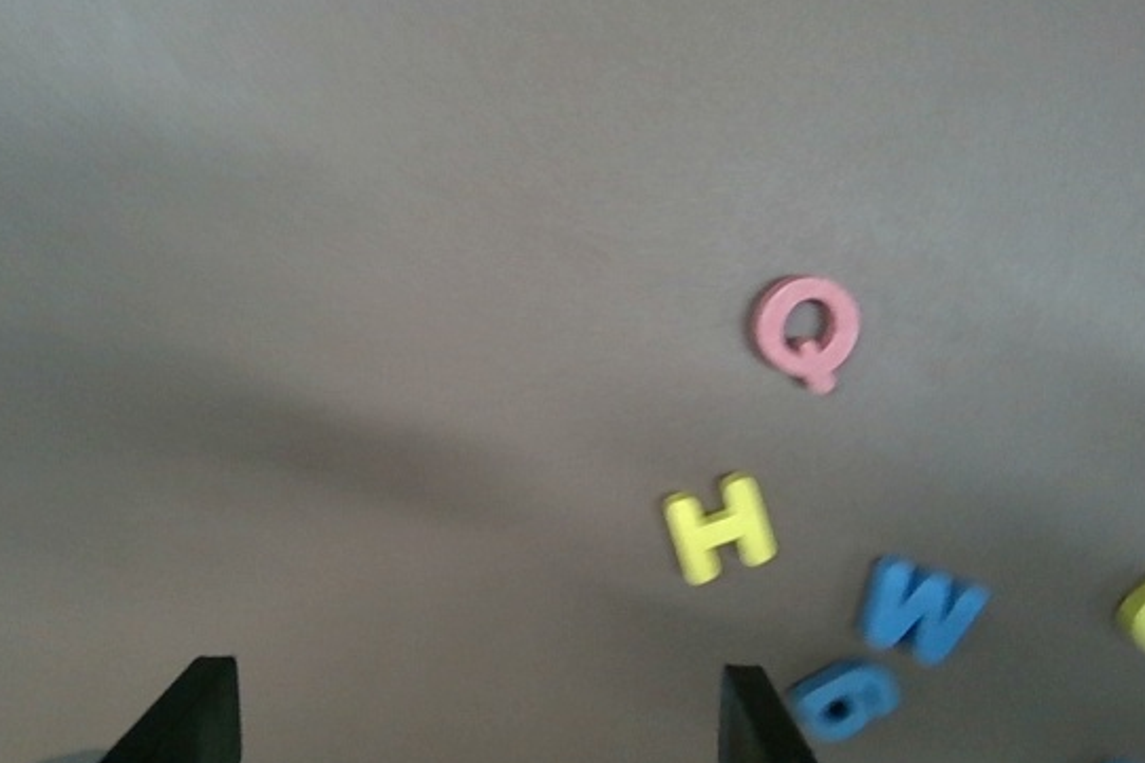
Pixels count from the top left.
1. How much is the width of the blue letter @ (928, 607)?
Roughly 0.039m.
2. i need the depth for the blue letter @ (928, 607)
Roughly 0.290m.
